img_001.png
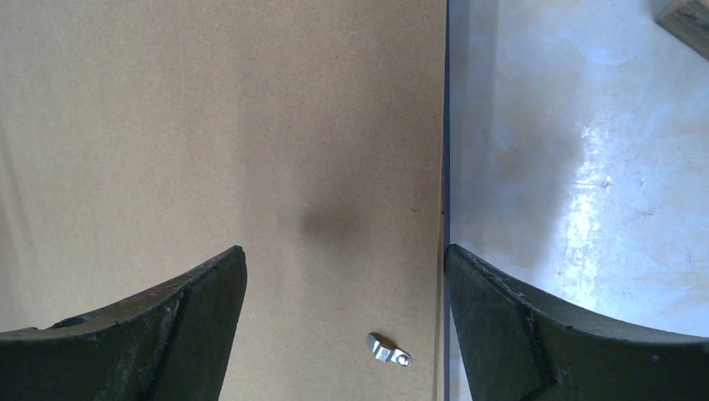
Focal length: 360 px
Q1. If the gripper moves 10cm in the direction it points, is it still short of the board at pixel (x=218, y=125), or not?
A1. Nope.

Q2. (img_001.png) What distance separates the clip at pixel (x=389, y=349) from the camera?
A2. Around 17.0cm.

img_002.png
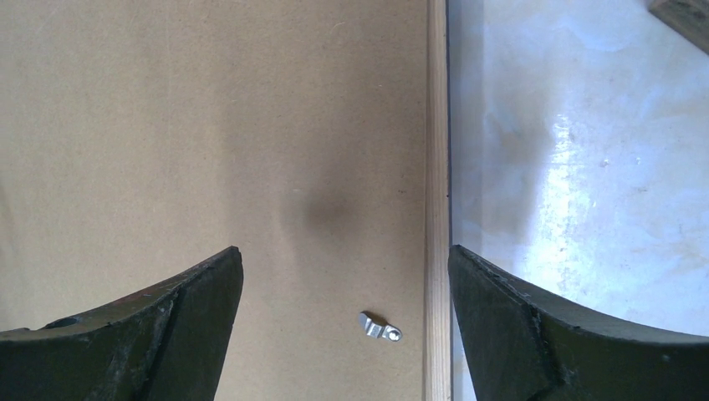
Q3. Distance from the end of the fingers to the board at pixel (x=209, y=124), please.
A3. Around 9.9cm.

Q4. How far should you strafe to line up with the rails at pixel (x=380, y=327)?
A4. Right 1.6cm.

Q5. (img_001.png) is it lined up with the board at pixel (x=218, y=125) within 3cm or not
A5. Nope.

